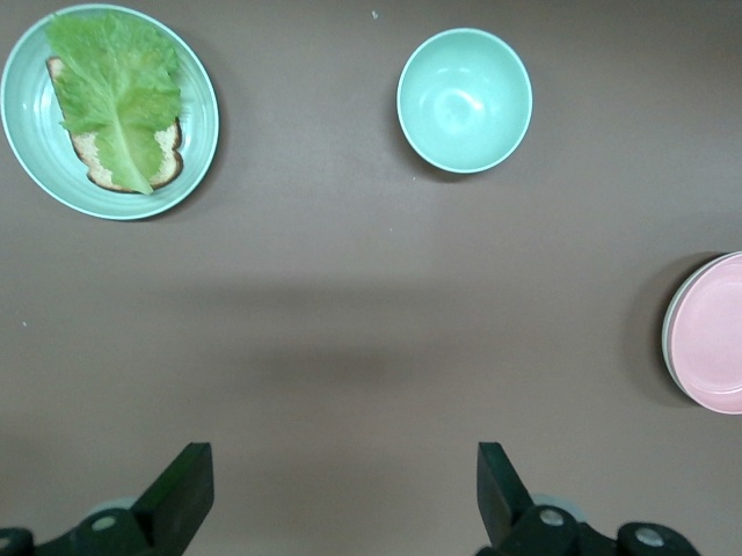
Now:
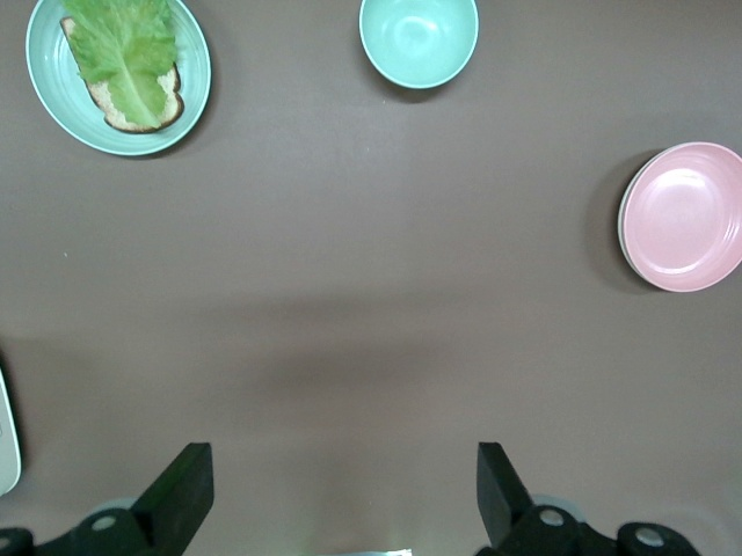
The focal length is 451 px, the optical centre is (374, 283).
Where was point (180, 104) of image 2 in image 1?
[178, 164]
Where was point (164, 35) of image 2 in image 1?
[167, 87]
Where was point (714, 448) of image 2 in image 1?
out of view
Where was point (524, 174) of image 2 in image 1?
[563, 269]
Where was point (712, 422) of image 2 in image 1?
out of view
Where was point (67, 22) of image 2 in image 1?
[55, 62]
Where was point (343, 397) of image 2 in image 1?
[338, 506]
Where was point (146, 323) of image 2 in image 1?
[114, 409]
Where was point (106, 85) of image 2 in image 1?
[93, 137]
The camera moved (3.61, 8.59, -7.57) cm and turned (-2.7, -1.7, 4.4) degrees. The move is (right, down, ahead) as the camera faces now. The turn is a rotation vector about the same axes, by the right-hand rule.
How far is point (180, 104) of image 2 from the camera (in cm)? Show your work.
Same point in image 1: (178, 164)
Lens distortion: small
With the camera's turn undone = (178, 164) rotated by (2.7, 1.7, -4.4) degrees = (182, 158)
Disparity in y = 158 - 104 = 54 px
Pixels from centre = 158 - 283 = -125 px
Depth = (focal length × move down - pixels from centre × move ahead) / disparity = (451 × 8.59 - (-125) × (-7.57)) / 54 = (3874.09 - 946.25) / 54 = 2927.84 / 54 = 54.2 cm
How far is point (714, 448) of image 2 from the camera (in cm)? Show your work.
Same point in image 1: out of view, so can't triangulate
Depth ≈ 69.8 cm
